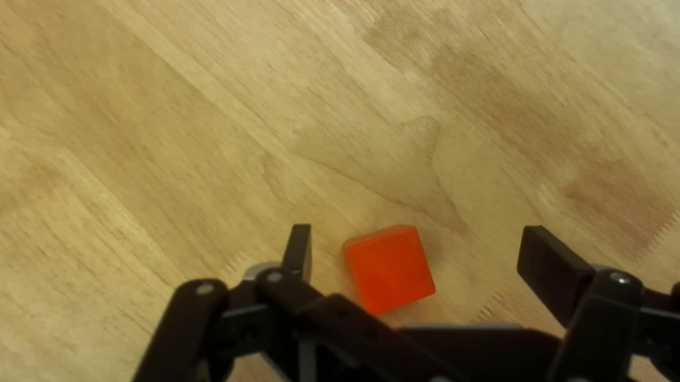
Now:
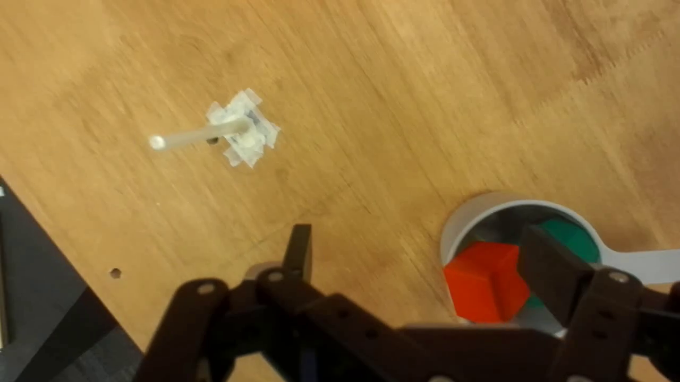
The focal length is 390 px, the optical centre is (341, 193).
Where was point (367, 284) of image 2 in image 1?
out of view
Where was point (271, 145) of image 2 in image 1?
out of view
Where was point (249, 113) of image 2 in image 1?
out of view
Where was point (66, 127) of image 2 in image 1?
out of view
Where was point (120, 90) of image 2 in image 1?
out of view
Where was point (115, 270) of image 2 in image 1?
out of view
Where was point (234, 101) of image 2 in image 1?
out of view
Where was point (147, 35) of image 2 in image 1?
out of view
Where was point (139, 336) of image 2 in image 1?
out of view
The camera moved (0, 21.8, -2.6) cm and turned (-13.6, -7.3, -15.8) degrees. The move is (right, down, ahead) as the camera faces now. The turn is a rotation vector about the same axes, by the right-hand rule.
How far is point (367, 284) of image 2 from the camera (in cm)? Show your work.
In image 1: out of view, so can't triangulate
Estimated depth: about 28.7 cm
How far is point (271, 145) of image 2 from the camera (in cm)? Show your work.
In image 1: out of view, so can't triangulate
Estimated depth: about 27.1 cm
